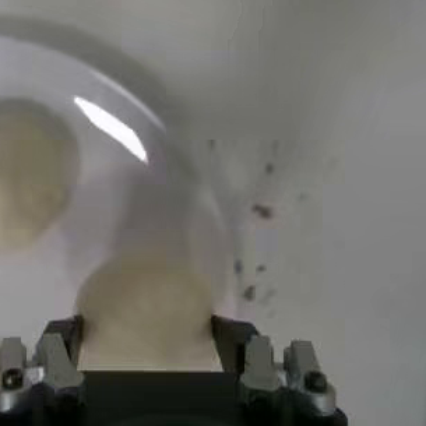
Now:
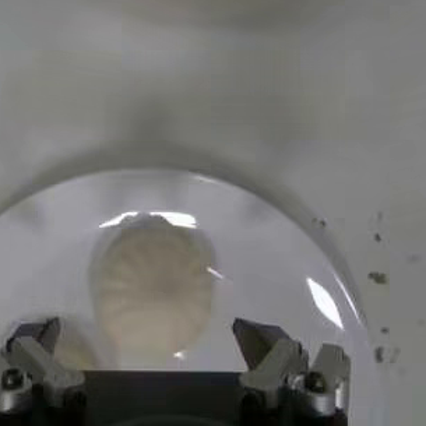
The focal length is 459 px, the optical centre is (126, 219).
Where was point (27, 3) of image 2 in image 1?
out of view
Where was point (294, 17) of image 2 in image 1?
out of view
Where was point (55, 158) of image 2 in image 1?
out of view
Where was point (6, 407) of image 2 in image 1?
on the gripper
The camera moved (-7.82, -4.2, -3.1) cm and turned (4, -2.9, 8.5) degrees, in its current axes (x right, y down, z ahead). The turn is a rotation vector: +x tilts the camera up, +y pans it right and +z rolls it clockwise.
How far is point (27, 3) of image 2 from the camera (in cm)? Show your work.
In image 1: out of view, so can't triangulate
Depth: about 32.1 cm
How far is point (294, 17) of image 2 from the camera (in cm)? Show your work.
In image 1: out of view, so can't triangulate
Depth: about 33.9 cm
